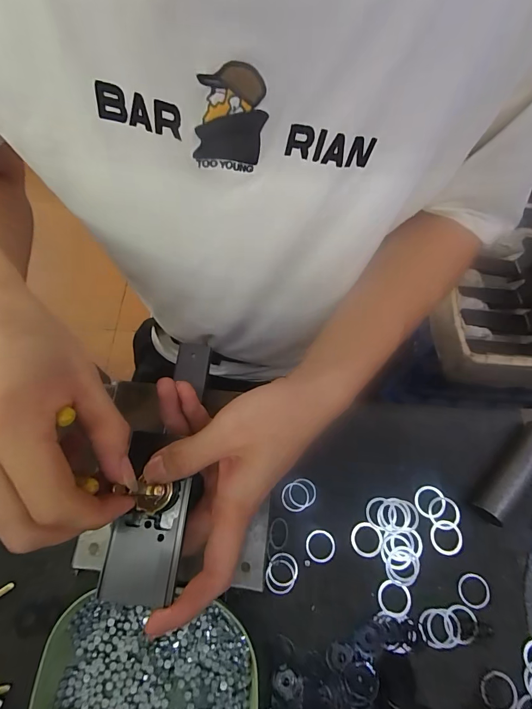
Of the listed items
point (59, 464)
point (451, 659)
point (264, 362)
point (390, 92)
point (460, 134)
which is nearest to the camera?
point (59, 464)

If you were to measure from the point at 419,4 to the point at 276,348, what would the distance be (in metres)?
0.29

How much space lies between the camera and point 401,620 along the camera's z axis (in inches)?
11.30

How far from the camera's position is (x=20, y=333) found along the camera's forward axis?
0.19 meters

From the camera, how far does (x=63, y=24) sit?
6.99 inches

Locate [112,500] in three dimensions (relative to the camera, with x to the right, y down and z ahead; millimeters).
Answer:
(-83, 79, 202)

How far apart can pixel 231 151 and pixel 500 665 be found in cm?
40.6

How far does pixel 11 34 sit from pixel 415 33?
200 millimetres

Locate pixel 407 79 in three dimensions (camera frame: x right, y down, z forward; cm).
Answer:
(7.4, -14.5, 19.5)

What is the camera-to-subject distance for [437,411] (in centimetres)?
34.8

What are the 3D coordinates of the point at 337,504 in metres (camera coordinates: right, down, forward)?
(0.061, 0.129, 0.318)

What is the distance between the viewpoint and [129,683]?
270mm

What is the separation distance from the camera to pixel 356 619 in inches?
11.29

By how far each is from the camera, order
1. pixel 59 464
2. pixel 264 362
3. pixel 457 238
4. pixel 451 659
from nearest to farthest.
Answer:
pixel 59 464 → pixel 451 659 → pixel 457 238 → pixel 264 362

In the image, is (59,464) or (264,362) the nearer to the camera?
(59,464)

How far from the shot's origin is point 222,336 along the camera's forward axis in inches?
15.18

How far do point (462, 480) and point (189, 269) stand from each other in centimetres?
29.5

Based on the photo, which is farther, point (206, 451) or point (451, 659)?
point (451, 659)

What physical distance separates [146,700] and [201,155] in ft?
1.23

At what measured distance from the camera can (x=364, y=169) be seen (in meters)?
0.23

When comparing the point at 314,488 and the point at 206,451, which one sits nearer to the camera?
the point at 206,451

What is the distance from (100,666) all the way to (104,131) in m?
0.37

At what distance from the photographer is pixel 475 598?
0.952ft
